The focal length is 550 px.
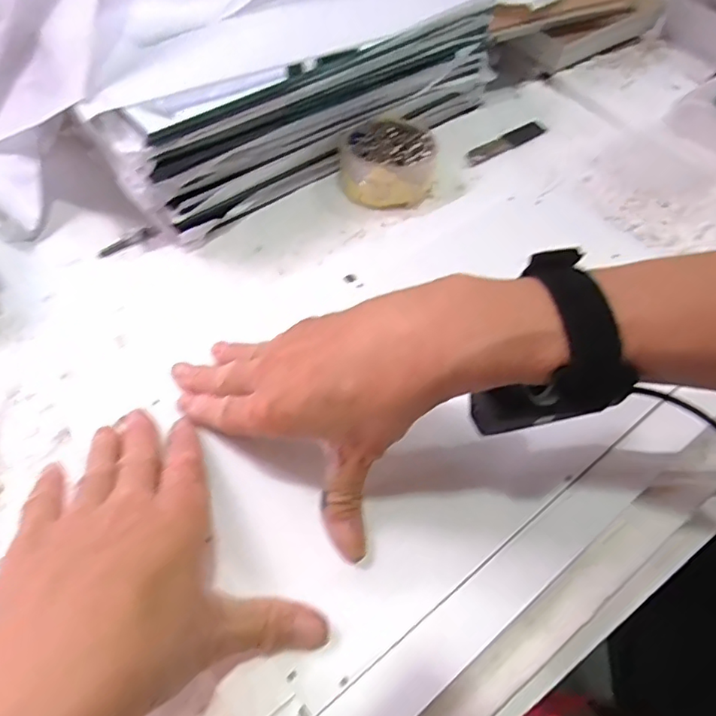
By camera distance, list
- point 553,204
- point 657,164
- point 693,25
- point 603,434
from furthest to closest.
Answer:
1. point 693,25
2. point 657,164
3. point 553,204
4. point 603,434

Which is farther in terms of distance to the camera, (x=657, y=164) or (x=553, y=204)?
(x=657, y=164)

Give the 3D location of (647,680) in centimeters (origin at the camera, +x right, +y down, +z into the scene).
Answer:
(24.7, 27.5, 46.6)

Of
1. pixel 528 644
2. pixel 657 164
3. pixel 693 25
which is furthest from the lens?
pixel 693 25

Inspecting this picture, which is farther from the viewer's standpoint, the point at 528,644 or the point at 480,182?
the point at 480,182

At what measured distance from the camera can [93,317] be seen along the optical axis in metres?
0.408

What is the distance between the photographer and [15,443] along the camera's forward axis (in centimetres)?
34.0

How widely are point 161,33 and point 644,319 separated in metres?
0.455

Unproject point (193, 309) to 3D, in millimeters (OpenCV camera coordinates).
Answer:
(-122, -36, 404)

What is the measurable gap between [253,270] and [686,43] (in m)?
0.650

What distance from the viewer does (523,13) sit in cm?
58.8

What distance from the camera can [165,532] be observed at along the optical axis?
0.226 meters

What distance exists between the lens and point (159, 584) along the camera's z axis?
0.208 m

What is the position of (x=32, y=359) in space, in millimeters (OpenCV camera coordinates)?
(-225, 1, 379)

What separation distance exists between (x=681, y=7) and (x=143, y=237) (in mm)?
688

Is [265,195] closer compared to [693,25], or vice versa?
[265,195]

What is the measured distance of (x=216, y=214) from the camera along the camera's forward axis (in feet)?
1.479

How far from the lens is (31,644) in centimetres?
17.2

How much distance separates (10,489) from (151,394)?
9.6 centimetres

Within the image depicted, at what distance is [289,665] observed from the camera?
0.848 ft

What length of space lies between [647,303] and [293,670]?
228 millimetres

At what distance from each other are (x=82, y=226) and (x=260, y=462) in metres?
0.313

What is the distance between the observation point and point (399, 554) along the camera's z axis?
0.953ft
